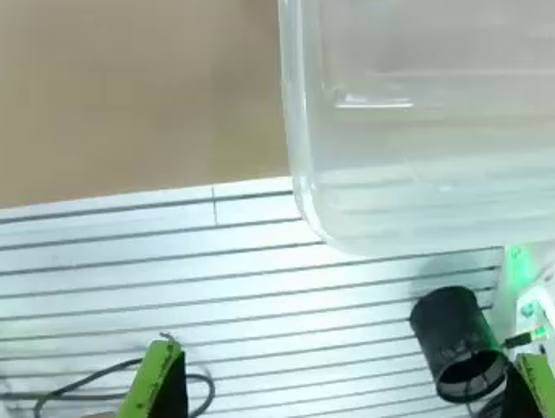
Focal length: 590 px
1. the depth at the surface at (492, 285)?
63.6cm
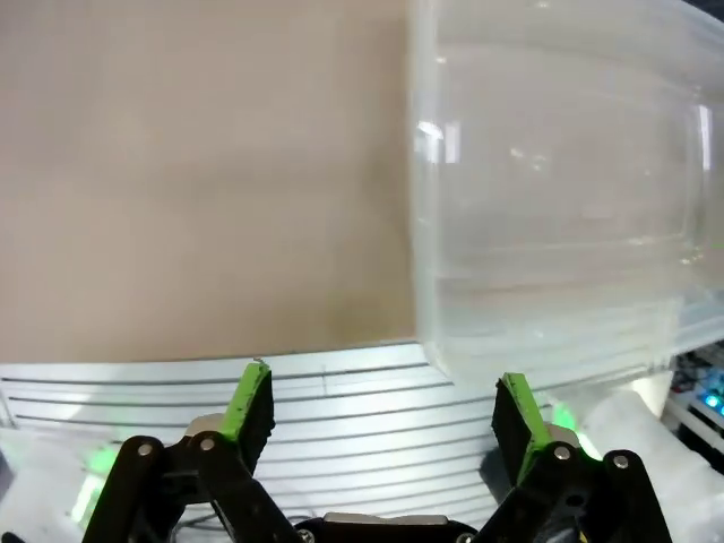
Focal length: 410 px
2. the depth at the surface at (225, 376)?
43.9cm
